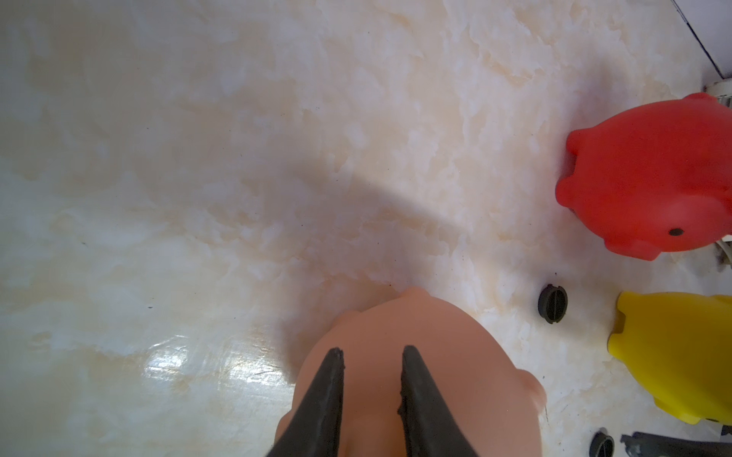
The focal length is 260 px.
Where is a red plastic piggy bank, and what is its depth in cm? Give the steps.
Pixel: (646, 191)
Endpoints: (633, 108), (666, 251)
Apparent span = √((666 − 633)² + (251 − 108)²) = 147 px
Real span ≈ 10.8 cm
Depth = focal length × real span / apparent span = 260 × 10.8 / 147 = 19.1 cm
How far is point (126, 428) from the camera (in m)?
0.134
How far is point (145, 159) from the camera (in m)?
0.130
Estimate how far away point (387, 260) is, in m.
0.185
